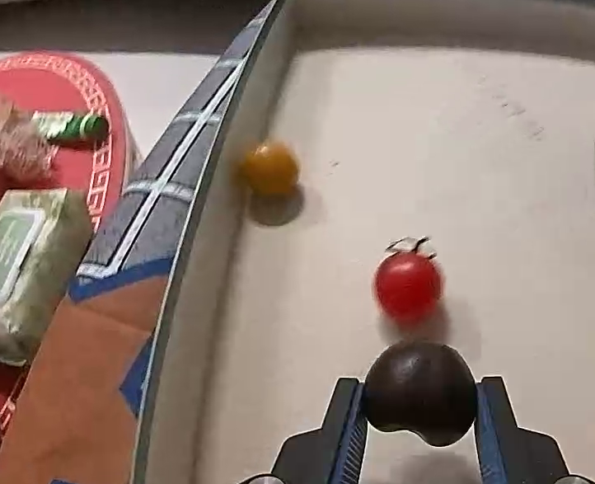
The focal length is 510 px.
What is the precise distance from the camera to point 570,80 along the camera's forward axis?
8.61 inches

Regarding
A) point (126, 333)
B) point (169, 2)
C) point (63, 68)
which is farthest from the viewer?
point (169, 2)

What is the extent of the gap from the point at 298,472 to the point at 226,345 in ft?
0.282

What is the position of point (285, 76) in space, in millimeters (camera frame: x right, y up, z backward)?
(-8, 81, -243)

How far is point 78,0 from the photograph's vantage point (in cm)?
154.1

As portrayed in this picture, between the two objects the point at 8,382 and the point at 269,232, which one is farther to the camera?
the point at 8,382

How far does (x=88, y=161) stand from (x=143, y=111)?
670 mm

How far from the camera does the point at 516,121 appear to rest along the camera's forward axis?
0.676ft

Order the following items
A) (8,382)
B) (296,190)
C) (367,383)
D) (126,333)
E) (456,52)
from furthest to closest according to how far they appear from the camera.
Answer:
(8,382), (456,52), (296,190), (126,333), (367,383)

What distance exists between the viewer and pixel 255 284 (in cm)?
18.0

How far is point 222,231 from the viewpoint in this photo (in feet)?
0.595

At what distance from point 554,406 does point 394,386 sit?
6.6cm

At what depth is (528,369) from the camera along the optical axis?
14.5cm

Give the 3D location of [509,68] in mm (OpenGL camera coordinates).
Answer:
(102, 89, -228)

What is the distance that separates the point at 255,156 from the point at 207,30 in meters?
1.215

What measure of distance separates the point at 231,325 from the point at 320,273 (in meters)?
0.036

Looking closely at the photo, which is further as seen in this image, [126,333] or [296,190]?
[296,190]

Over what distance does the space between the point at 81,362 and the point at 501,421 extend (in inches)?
5.75

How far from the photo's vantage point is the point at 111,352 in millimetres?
173

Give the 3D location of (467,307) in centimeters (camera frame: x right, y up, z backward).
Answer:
(5.6, -2.2, -16.1)

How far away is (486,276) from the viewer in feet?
0.546

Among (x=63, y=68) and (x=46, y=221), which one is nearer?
(x=46, y=221)

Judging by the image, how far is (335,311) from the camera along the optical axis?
0.555ft
